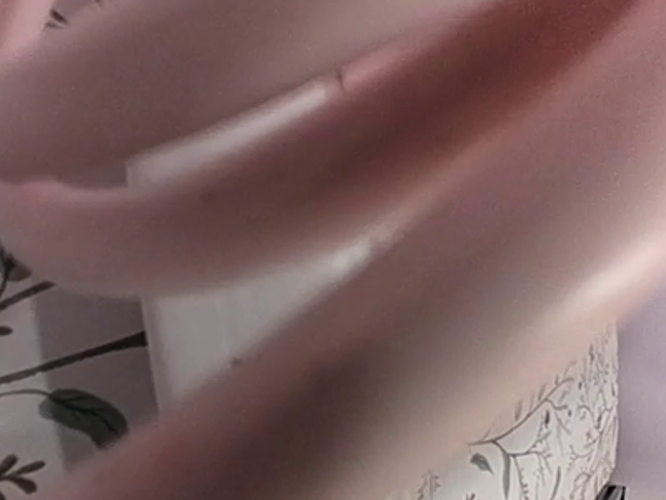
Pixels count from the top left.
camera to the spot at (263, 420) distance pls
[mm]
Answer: I'd estimate 69 mm.
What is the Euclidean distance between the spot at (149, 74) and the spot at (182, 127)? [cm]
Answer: About 0.9 cm, straight-line.
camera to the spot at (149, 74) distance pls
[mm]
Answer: About 70 mm.
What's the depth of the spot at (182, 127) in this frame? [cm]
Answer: 7.2 cm or so.
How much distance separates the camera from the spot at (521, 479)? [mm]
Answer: I'd say 287 mm.
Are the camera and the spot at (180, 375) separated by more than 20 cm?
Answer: no
